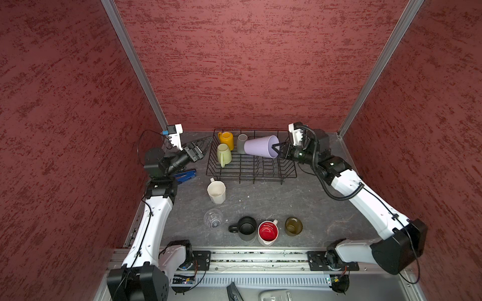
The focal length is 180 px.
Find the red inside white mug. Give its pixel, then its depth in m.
(268, 230), 0.820 m
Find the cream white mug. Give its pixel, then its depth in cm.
(216, 190), 90.2 cm
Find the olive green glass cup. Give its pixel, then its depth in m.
(294, 226), 0.841 m
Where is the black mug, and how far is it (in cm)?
(246, 226), 83.4 cm
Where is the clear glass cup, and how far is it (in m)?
(213, 217), 0.862 m
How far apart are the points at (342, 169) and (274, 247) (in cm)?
48.4
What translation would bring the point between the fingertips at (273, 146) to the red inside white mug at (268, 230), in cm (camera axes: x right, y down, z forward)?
-0.9, 37.9, 7.2
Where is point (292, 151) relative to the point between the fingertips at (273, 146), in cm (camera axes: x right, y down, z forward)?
5.7, 2.1, -8.8
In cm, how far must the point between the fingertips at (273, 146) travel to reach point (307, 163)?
17.0
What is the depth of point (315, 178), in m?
1.02
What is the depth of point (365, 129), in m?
1.04
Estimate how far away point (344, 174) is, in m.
0.52
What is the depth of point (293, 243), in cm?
80.6
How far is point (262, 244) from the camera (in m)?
0.80
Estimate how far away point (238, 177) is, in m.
1.02
